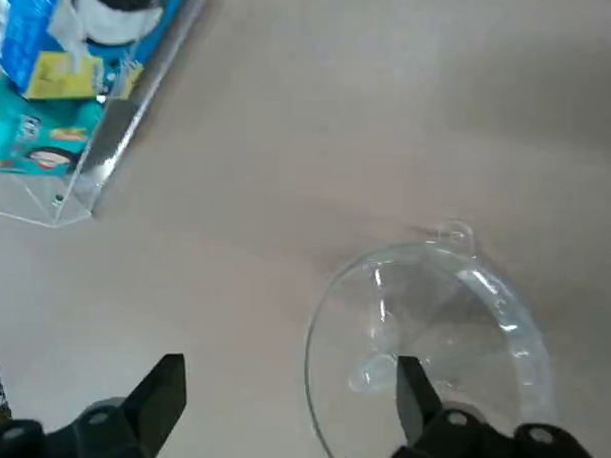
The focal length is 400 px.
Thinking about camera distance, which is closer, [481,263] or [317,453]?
[481,263]

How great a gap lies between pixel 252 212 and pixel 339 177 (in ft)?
0.22

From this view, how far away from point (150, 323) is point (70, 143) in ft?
0.55

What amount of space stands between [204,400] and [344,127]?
27.4cm

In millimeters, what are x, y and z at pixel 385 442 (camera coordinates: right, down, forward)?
(54, 144, 261)

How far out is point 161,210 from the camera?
29.4cm

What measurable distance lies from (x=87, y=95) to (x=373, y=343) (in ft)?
0.74

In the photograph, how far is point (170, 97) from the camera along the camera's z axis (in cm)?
25.4

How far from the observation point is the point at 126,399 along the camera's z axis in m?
0.11

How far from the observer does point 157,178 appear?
0.934 ft

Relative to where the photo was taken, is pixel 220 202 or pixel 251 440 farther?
pixel 251 440

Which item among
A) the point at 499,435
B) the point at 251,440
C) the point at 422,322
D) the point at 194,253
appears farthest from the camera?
the point at 251,440

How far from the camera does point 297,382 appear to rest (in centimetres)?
28.3

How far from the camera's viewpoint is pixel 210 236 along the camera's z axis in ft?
0.91

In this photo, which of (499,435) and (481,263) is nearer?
(499,435)

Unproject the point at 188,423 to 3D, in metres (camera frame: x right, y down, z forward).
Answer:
(-0.112, 0.187, 0.375)

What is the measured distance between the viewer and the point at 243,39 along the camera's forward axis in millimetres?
216

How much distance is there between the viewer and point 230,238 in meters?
0.27

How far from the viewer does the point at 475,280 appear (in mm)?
197

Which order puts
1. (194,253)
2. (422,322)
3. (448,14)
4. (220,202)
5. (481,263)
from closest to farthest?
(448,14)
(481,263)
(422,322)
(220,202)
(194,253)

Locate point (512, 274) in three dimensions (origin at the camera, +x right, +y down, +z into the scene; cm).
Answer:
(10.0, 2.2, 18.7)

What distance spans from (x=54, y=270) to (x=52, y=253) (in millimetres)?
21

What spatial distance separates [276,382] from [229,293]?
0.250ft
